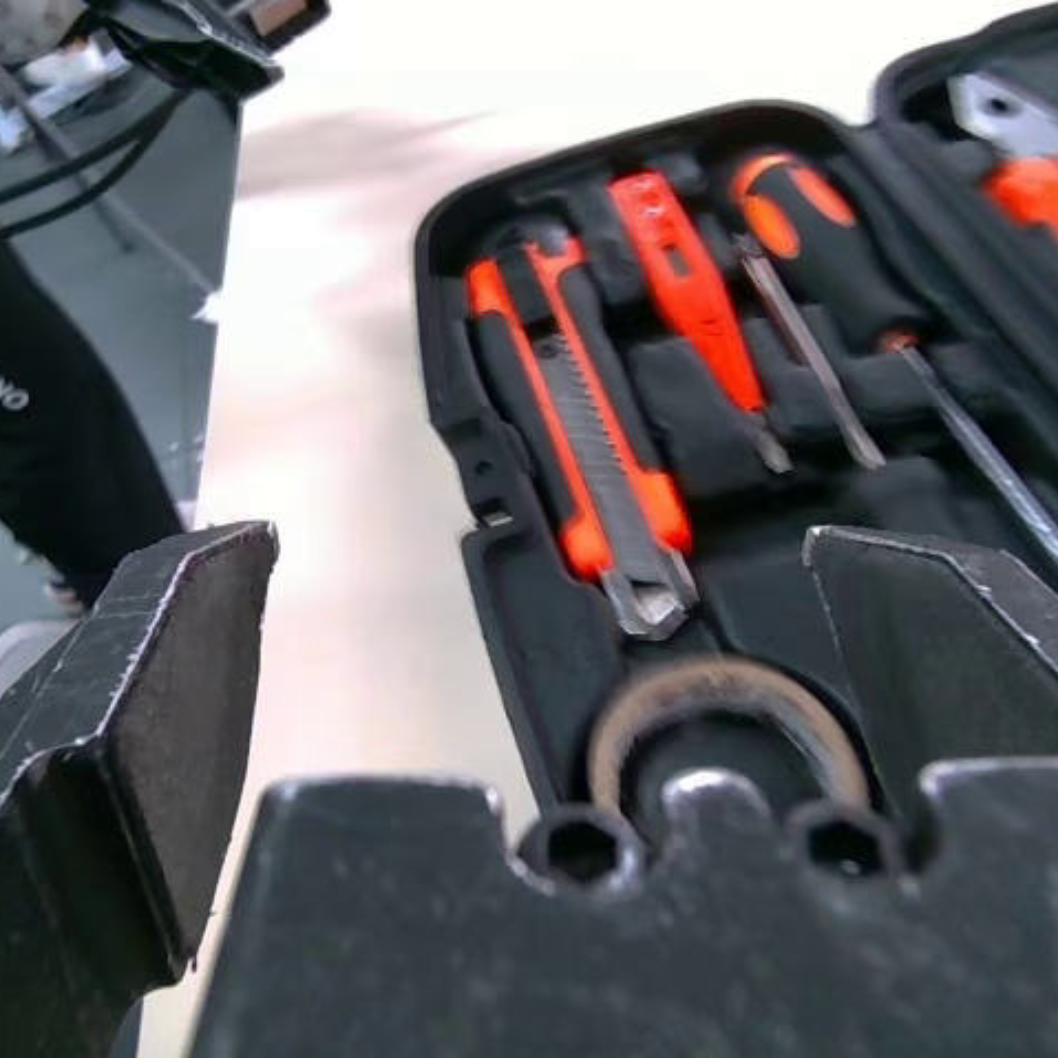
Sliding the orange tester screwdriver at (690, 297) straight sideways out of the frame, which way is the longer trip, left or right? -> Left.
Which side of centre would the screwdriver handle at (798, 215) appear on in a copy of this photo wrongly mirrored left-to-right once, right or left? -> Left.
